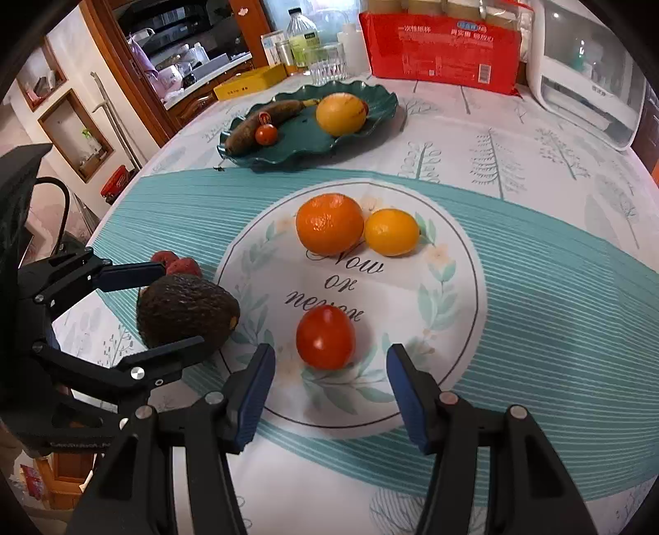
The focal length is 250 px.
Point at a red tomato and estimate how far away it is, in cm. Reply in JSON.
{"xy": [324, 336], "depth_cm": 12.8}
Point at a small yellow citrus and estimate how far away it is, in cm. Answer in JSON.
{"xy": [391, 232], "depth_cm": 15.2}
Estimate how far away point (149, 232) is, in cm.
26.4
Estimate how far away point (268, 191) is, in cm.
23.6
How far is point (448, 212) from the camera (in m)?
0.180
